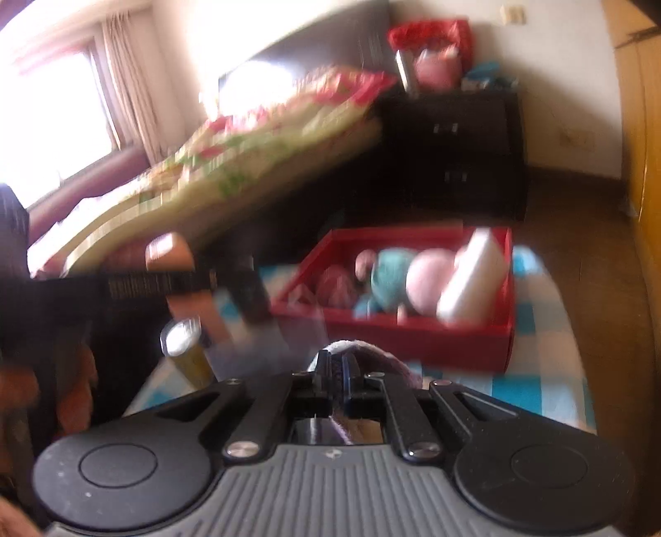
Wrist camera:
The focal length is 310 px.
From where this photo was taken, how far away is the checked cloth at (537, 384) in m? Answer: 0.25 meters
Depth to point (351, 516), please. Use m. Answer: 0.04 meters
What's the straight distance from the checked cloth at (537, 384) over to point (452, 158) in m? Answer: 0.95 meters
